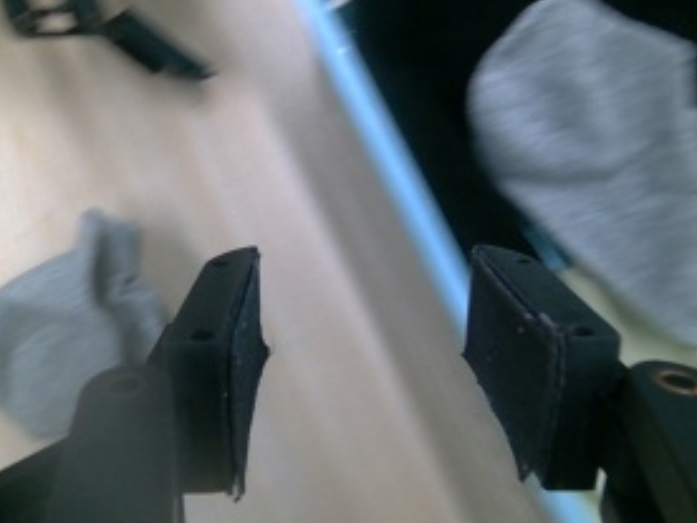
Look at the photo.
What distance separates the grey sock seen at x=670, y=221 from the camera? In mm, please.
196 millimeters
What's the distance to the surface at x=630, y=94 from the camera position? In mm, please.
200 millimeters
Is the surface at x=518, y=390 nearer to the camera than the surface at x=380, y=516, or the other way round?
the surface at x=518, y=390
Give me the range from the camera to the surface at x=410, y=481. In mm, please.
213 millimeters
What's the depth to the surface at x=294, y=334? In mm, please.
220 millimeters
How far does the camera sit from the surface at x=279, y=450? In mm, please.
216 millimeters
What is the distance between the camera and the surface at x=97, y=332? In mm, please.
192 millimeters
